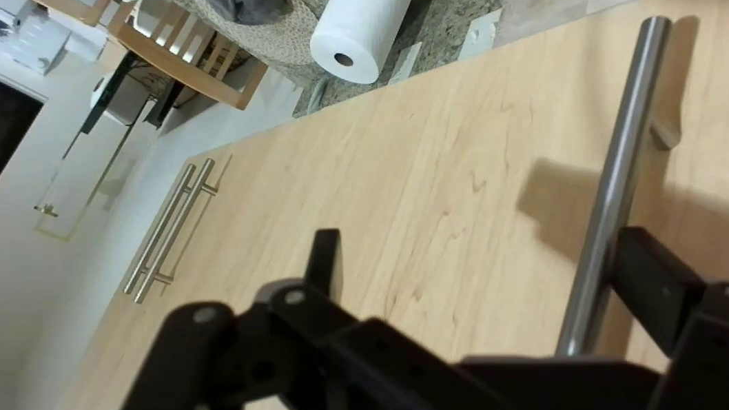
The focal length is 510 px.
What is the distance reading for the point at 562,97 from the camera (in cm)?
25.7

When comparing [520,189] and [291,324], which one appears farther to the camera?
[520,189]

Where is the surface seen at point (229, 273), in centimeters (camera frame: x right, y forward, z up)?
(-13.6, 51.5, -6.9)

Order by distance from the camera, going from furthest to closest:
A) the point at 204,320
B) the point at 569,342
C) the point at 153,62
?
the point at 153,62 > the point at 569,342 > the point at 204,320

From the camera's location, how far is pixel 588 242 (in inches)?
6.67

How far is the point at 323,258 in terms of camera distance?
13.4 cm

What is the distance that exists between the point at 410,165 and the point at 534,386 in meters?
0.260

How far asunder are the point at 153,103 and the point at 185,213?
10.502 feet

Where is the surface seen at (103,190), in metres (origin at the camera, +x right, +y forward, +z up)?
(-2.061, 4.102, 0.116)

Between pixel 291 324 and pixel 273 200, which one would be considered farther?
pixel 273 200

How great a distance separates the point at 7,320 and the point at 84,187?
1.105 m

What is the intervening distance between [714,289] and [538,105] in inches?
6.63

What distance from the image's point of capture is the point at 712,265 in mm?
164

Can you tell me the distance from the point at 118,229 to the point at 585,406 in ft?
12.467

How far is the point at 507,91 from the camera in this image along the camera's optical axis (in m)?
0.295

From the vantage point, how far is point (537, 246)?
22.4 cm

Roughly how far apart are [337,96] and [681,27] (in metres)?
1.218

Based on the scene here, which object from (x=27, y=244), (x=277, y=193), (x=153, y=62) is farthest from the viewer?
(x=27, y=244)

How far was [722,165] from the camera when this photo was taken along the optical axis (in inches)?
6.96

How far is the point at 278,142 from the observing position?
0.596 metres

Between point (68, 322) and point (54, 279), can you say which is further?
point (54, 279)

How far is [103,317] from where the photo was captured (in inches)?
34.78

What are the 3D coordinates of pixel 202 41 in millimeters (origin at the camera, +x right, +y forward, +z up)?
(-544, 1728, 552)
